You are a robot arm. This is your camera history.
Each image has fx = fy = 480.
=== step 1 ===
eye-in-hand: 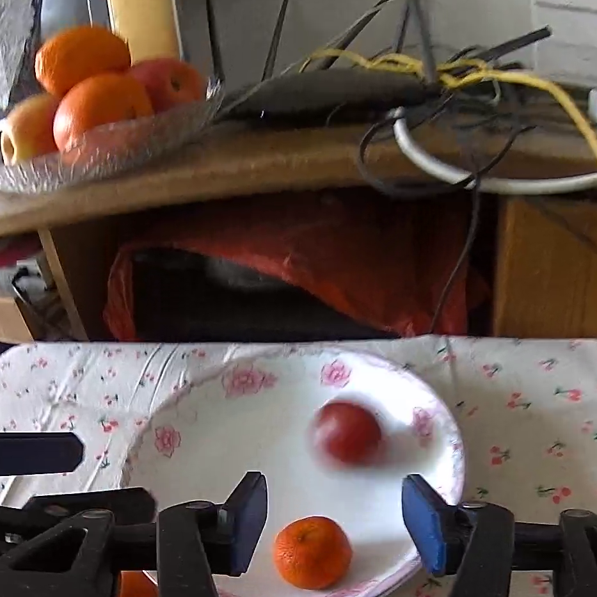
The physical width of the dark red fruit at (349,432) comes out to 3.8 centimetres.
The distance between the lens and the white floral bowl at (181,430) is 27.4 centimetres.
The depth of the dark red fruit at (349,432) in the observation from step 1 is 25.1 centimetres.
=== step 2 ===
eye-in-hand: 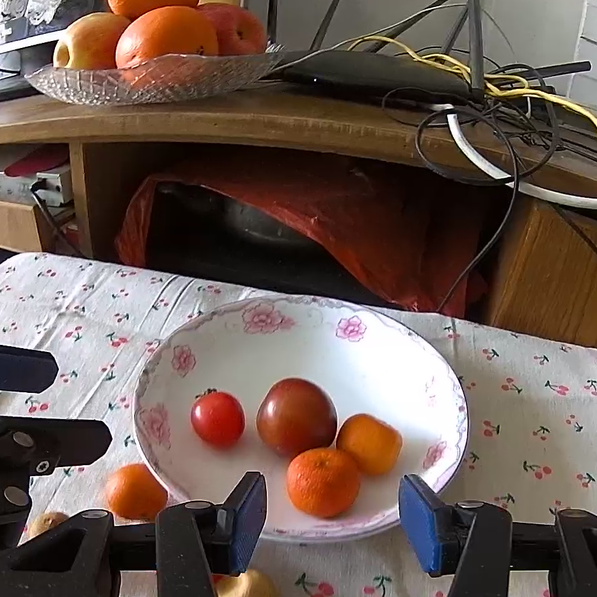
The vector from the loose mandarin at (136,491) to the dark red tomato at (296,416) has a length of 8.5 centimetres.
